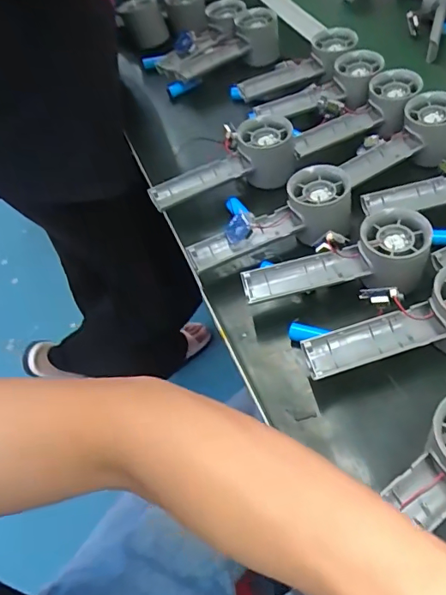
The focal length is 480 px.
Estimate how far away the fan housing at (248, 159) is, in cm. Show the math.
Edge pixels: (148, 191), (296, 161)
Physical span ≈ 15.8 cm
Apparent span = √((296 − 148)² + (191 − 161)²) = 151 px
Distance = focal length × physical span / apparent span = 480 × 15.8 / 151 = 50.2 cm
